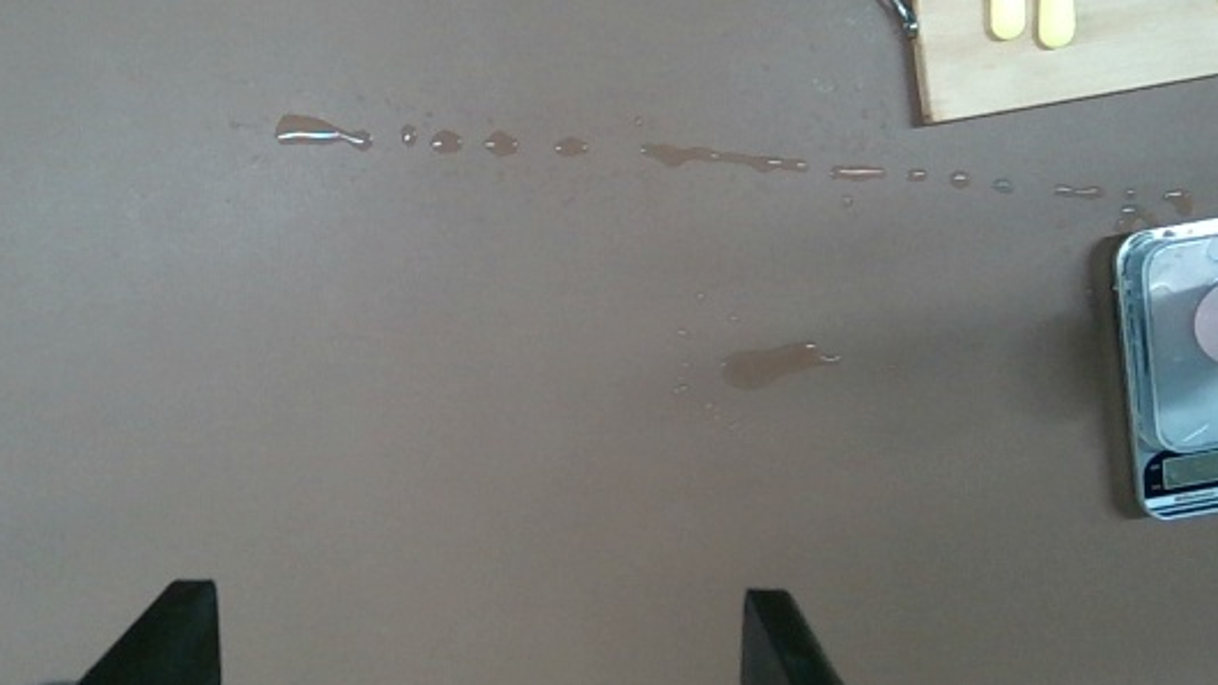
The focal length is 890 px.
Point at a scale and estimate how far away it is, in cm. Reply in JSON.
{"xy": [1198, 412], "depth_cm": 58.8}
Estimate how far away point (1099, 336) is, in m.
0.62
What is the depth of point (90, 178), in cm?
59.4
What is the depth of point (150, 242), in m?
0.60
